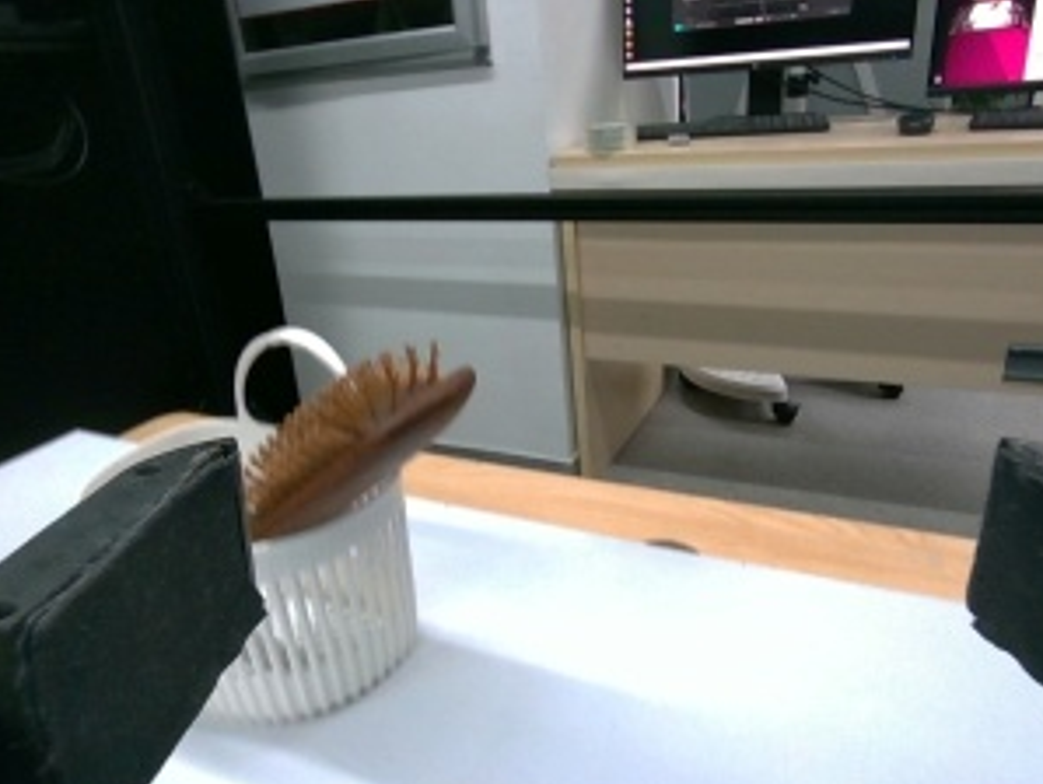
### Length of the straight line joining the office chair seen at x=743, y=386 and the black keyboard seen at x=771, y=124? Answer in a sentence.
It's about 70.2 centimetres.

